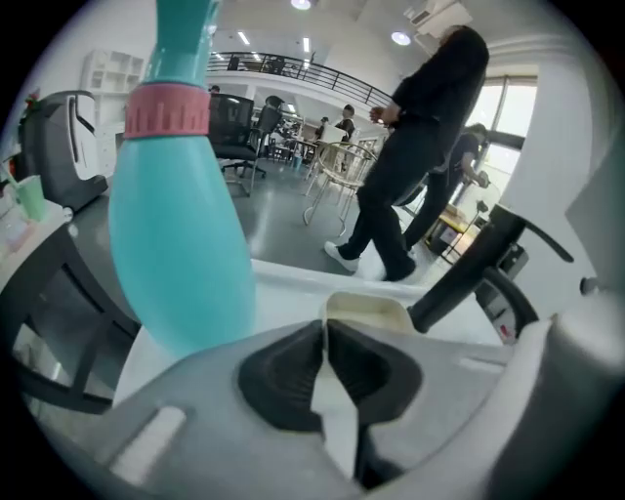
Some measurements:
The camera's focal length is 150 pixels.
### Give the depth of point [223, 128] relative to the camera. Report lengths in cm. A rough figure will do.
101 centimeters

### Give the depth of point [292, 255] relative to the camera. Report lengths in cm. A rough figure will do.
93 centimeters

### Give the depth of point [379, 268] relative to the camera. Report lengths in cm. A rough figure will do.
114 centimeters

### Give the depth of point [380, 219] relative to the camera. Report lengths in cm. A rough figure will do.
61 centimeters

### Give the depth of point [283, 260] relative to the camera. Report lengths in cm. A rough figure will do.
87 centimeters

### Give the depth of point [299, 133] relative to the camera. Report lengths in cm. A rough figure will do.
406 centimeters

